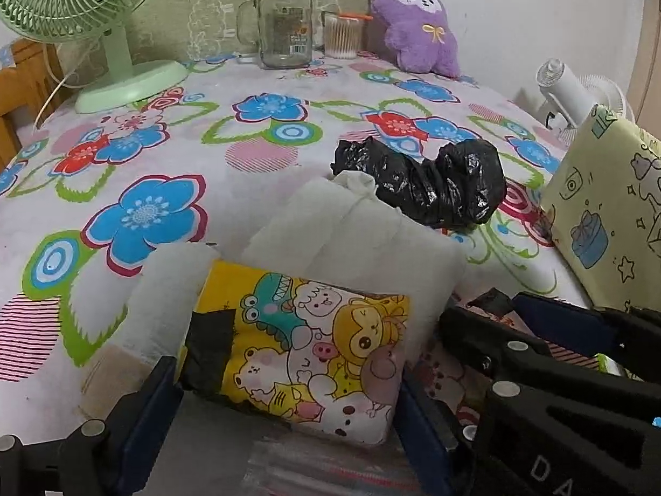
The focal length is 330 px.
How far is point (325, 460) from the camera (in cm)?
10.2
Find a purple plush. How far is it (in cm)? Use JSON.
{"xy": [423, 41], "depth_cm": 37.7}
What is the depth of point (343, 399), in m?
0.09
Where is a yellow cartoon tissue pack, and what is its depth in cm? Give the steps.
Position in the image: (312, 355)
Edges: (280, 418), (307, 280)
Span in the image = √((307 − 280)² + (418 − 280)²) = 141 px
Actual span ≈ 4.6 cm
Distance = focal length × actual span ÷ span in the image = 330 × 4.6 ÷ 141 = 10.8 cm
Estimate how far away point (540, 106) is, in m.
0.62
